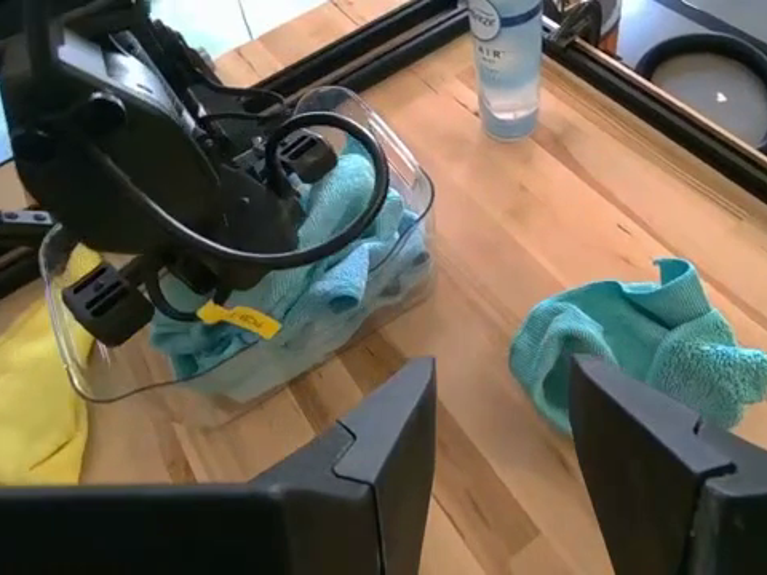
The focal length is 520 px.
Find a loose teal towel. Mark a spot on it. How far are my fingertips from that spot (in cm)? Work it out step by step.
Where the fingertips would meet: pixel (509, 376), depth ≈ 10.9 cm
Loose teal towel: pixel (641, 345), depth ≈ 33.2 cm
Forward = object depth − fingertip depth = 33.2 − 10.9 = 22.3 cm
Right of the fingertips ≈ 10.7 cm
Down from the fingertips ≈ 1.8 cm
Distance = √(forward² + right² + down²) = √(22.3² + 10.7² + 1.8²) = 24.8 cm
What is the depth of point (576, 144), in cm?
49.9
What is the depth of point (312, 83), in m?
0.58
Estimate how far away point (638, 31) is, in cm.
189.9
